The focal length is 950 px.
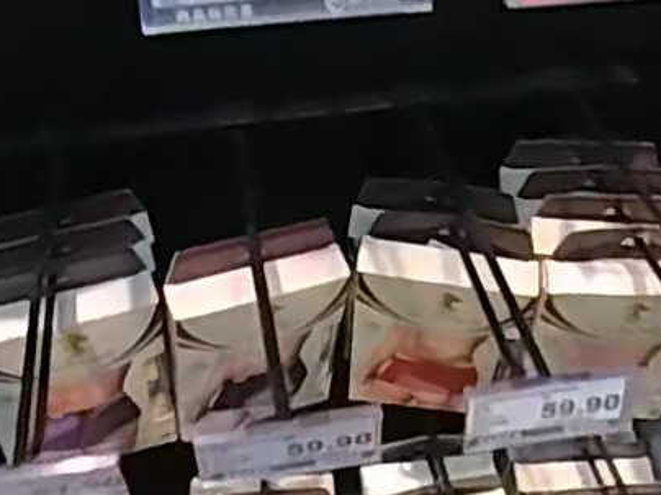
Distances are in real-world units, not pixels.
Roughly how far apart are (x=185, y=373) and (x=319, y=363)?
12.3cm

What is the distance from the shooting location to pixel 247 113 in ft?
2.522

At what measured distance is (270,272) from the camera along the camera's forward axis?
2.196ft

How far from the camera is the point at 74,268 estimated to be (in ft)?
2.148

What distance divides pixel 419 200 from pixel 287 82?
15.3 cm

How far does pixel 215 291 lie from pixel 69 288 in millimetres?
98

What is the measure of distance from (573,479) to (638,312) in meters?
0.249

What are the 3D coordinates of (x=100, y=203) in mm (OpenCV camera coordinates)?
(-168, -32, 701)

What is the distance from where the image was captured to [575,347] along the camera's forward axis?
2.299ft

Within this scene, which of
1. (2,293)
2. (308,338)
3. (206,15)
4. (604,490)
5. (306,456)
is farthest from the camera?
(604,490)

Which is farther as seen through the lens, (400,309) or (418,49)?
(418,49)

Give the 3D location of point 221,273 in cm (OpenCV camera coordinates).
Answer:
(-7.6, 1.8, 66.8)

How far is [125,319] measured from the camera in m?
0.662

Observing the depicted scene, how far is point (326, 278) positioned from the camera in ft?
2.233

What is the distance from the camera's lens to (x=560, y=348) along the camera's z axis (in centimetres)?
70.3

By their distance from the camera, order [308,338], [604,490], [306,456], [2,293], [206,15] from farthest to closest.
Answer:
[604,490] > [308,338] > [2,293] > [306,456] > [206,15]

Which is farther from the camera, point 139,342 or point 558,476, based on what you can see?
point 558,476

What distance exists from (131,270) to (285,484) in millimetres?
296

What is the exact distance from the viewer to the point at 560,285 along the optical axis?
0.674m

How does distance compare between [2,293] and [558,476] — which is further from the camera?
[558,476]

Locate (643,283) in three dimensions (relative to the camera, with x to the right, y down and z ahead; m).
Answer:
(0.222, 0.025, 0.665)

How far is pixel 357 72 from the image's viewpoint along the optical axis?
2.556 ft

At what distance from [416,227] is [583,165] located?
0.503 ft
